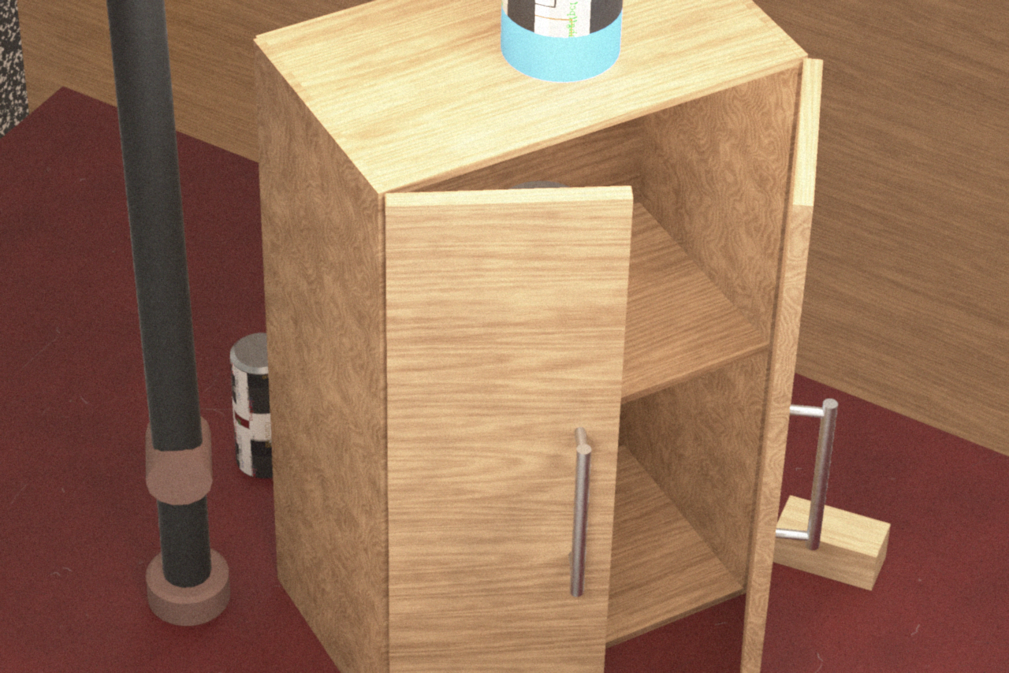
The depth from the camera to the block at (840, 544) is 2.52 m.
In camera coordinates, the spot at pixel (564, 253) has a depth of 2.06 m.
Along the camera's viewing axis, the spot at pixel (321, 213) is 2.14 m out.
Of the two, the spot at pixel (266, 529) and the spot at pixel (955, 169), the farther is the spot at pixel (955, 169).
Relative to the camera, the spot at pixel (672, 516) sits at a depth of 2.59 m.
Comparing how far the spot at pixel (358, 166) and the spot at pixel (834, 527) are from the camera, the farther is the spot at pixel (834, 527).
